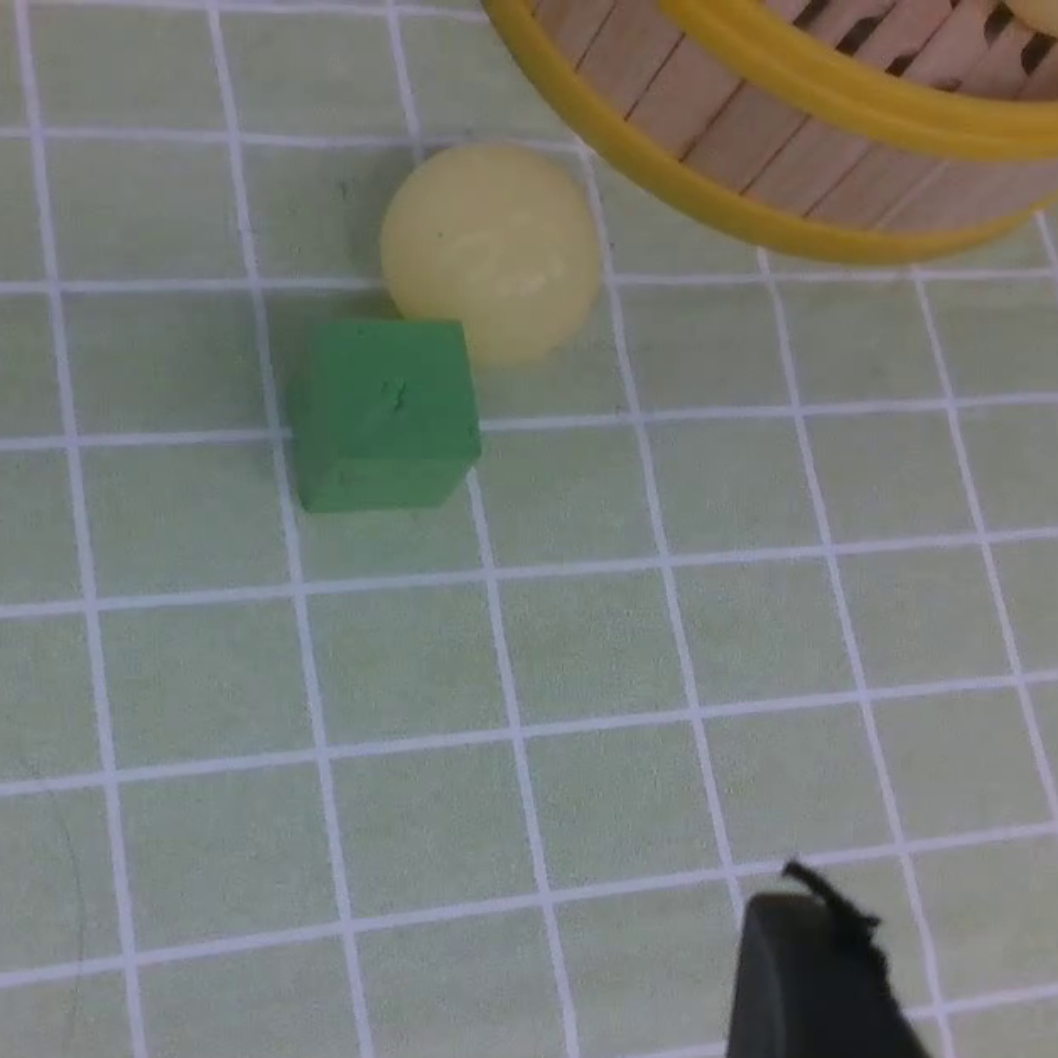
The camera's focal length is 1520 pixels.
What's the minimum gripper opening that fits around the green cube located at (383, 412)? Report lengths in centimetres.
=> 4.4 centimetres
What depth does the camera see the green cube located at (383, 412) at? Report lengths in centimetres.
=> 33.9 centimetres
